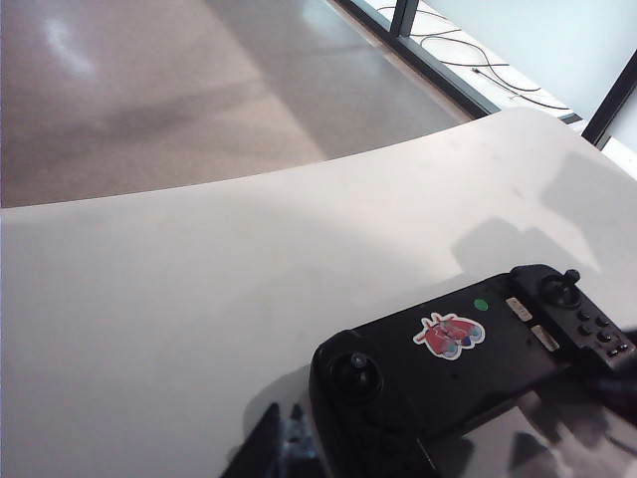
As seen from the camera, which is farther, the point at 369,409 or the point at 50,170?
the point at 50,170

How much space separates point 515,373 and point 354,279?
0.430 feet

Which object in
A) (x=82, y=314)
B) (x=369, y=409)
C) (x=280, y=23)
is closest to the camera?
(x=369, y=409)

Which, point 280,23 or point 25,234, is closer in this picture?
point 25,234

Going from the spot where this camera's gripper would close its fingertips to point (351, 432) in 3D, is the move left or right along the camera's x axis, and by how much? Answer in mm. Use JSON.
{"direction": "right", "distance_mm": 22}

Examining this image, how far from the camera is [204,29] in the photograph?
2.039m

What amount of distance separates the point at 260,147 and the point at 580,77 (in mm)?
1067

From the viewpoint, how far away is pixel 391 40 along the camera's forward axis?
7.122ft

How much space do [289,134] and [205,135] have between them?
0.289 metres

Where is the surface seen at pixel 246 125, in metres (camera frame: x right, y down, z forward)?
(-0.289, -0.409, 1.618)

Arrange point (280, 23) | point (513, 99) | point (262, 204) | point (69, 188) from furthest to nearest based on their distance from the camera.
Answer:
point (280, 23)
point (513, 99)
point (69, 188)
point (262, 204)

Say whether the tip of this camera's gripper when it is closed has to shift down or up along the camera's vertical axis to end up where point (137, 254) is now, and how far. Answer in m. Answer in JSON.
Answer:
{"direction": "up", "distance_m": 0.027}

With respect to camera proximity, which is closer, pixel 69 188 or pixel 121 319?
pixel 121 319

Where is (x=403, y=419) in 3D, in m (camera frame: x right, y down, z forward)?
(0.042, 0.099, 0.249)

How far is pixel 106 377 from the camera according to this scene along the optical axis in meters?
0.279

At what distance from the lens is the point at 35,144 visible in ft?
4.592

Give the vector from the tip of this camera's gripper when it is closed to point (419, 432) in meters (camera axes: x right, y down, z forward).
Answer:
(0.060, 0.067, 0.153)

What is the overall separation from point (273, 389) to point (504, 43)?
175.1 centimetres

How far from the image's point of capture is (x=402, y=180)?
447 millimetres

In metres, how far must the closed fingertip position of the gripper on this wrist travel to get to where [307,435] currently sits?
0.197

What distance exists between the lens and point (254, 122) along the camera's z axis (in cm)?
163.4

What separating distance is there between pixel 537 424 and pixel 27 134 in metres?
1.625

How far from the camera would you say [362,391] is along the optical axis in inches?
10.01

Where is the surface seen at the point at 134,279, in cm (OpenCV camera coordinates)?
(-13.9, 2.8, 32.8)

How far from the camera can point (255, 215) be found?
1.271 feet

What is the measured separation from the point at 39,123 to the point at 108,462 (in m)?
1.543

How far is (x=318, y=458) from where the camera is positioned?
266mm
